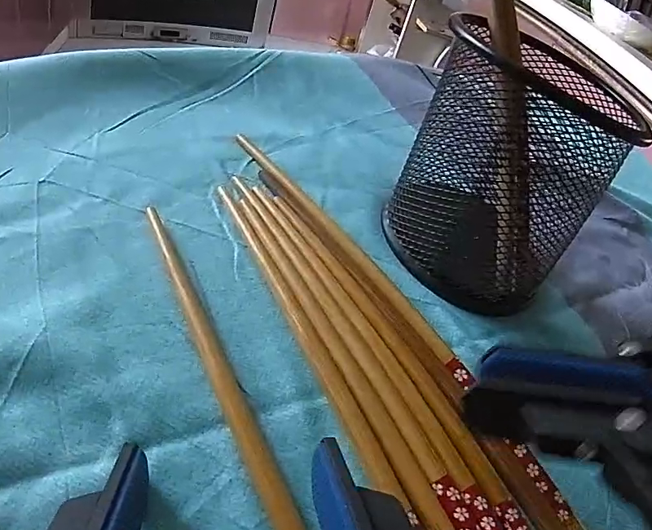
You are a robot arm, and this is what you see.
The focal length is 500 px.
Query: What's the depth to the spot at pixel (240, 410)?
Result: About 5.3 inches
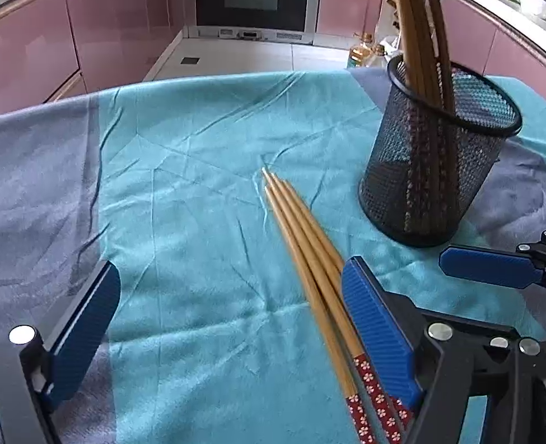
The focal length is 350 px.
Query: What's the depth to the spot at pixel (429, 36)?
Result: About 7.0 inches
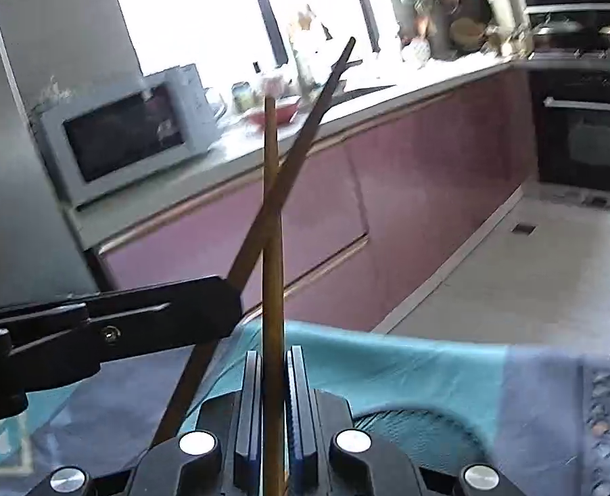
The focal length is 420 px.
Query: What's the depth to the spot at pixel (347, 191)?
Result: About 46.0 inches
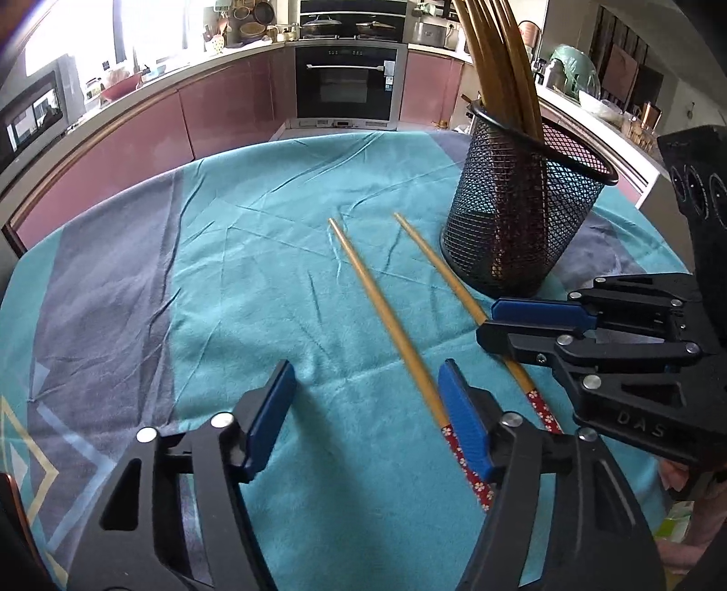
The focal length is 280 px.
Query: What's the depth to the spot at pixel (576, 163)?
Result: About 3.1 inches
